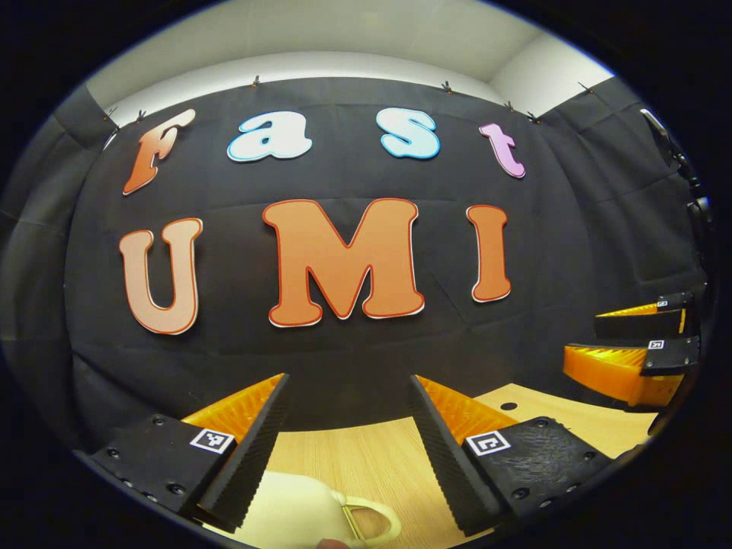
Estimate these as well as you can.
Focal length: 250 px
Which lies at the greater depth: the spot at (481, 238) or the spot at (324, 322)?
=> spot at (481, 238)
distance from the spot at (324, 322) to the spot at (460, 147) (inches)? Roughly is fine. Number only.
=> 31
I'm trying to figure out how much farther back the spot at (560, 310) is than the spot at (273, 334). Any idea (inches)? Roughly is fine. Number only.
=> 10
